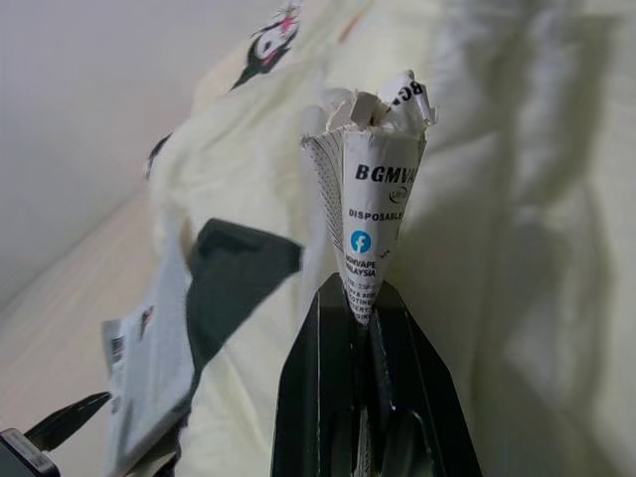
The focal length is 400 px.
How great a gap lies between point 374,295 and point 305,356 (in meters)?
0.02

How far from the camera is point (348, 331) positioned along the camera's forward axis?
2.97 inches

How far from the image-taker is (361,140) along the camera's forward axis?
0.208 ft

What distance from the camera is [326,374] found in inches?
2.70

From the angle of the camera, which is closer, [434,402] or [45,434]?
[434,402]

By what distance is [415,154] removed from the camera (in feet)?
0.22

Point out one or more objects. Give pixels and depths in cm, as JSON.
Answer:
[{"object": "torn paper wrapper", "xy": [369, 213], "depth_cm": 6.8}]

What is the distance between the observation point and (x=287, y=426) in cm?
6.6

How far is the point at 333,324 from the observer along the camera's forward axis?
0.252 feet

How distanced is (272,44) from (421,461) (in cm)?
78.7

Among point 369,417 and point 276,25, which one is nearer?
point 369,417

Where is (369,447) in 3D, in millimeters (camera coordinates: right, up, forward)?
(10, -39, 73)

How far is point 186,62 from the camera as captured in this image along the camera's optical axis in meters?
0.87

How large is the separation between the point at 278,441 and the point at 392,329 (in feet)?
0.09

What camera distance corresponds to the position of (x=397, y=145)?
0.209ft

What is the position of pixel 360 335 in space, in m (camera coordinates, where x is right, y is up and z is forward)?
(0.009, -0.020, 0.079)

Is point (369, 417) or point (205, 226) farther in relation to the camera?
point (205, 226)

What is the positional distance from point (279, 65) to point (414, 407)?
622mm
